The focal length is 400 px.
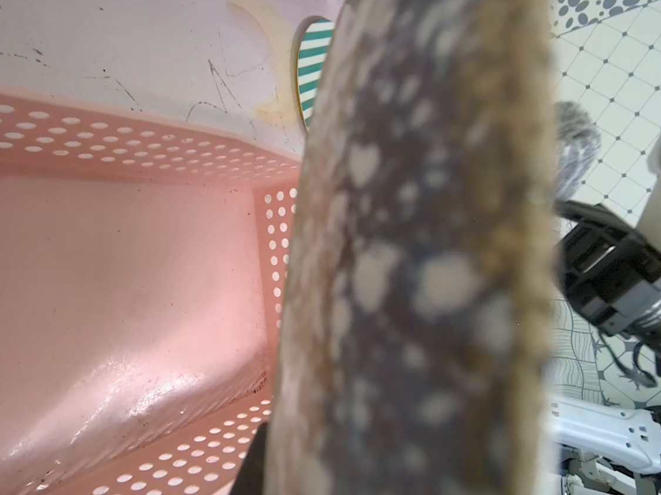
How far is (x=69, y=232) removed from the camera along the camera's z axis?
0.253 metres

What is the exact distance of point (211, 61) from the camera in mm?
375

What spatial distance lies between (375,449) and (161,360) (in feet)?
0.935

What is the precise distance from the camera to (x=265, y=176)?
14.39 inches

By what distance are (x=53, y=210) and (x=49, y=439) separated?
5.12 inches

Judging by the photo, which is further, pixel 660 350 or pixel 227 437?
pixel 660 350

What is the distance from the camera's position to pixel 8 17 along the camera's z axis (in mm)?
235

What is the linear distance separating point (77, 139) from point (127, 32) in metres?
0.135

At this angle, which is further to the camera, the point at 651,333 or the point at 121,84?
the point at 651,333

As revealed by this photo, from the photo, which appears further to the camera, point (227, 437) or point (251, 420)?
point (251, 420)

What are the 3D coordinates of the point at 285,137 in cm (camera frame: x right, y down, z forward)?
(-5.4, -12.3, 45.9)

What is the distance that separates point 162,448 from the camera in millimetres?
281

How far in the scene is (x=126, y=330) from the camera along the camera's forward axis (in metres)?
0.280

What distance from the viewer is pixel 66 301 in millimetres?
250

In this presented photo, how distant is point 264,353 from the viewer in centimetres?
39.3

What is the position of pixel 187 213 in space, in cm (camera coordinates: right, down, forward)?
(-12.3, -2.8, 33.2)

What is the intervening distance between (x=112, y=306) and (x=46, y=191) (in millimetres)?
83
